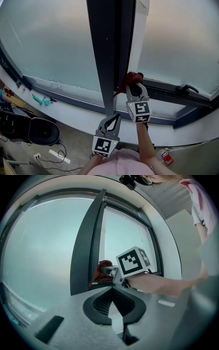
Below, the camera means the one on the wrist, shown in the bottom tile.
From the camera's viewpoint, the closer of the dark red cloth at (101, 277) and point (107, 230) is the dark red cloth at (101, 277).
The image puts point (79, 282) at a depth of 0.184 m.
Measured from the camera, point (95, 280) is 0.230 m away.
